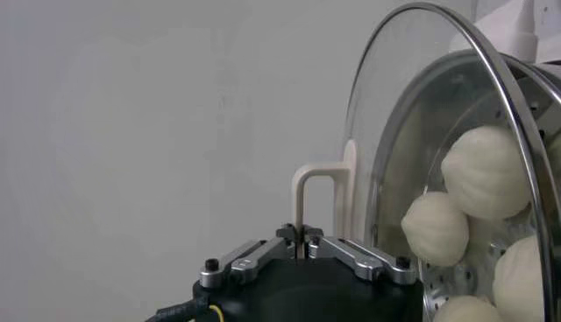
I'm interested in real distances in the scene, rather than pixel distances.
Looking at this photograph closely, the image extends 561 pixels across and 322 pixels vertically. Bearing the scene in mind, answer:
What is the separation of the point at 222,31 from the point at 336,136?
0.973 feet

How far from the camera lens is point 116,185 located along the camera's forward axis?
56.4 centimetres

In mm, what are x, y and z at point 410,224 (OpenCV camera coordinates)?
(136, 65, 307)

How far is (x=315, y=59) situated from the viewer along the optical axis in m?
0.553

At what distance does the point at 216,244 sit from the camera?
0.562 metres

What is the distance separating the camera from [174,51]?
0.551m

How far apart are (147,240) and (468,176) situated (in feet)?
1.815

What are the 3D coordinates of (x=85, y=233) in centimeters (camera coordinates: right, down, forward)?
(-39.4, 13.8, 56.8)

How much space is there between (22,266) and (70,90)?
0.365m

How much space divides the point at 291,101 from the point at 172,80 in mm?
234

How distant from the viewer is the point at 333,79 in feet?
1.823

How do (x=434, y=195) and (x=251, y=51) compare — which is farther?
(x=251, y=51)

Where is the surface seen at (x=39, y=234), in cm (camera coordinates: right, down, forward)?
(-48.9, 14.1, 57.0)

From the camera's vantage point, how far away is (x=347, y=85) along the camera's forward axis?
55.7 cm

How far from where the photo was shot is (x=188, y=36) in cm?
54.9

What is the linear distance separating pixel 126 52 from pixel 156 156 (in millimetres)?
208

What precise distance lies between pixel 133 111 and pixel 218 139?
0.176 meters

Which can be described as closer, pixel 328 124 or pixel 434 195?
pixel 434 195

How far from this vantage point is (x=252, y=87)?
0.552 metres

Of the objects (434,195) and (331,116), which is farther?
(331,116)

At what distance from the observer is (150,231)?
565 mm
